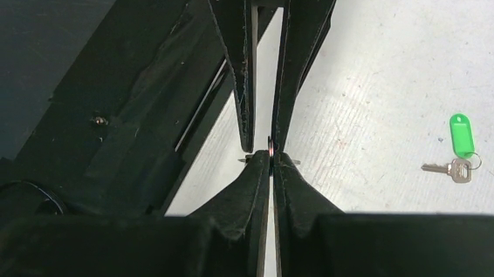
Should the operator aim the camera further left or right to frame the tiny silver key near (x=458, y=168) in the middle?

right

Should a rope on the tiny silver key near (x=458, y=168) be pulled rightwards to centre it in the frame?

no

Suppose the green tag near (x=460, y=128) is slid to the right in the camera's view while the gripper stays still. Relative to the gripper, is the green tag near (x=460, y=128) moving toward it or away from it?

away from it

